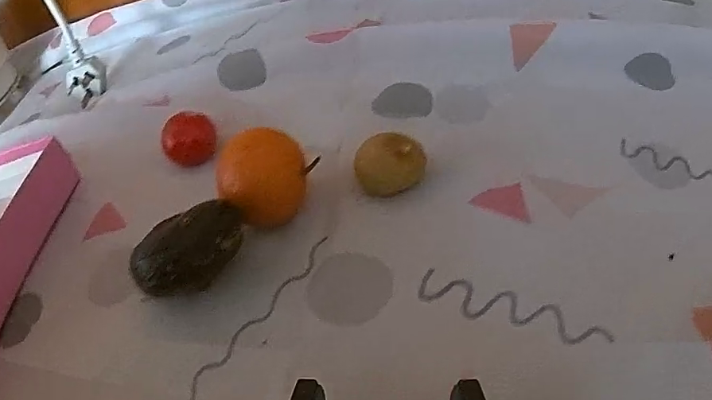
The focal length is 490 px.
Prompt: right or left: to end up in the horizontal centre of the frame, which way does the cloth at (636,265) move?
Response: Left.

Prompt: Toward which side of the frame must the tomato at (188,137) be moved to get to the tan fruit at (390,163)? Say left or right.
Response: Right.

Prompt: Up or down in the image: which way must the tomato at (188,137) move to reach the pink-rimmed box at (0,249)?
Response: Down.

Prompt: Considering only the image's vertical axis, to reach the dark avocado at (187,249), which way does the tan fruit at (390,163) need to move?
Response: Down.

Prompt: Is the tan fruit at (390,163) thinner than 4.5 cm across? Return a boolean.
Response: True

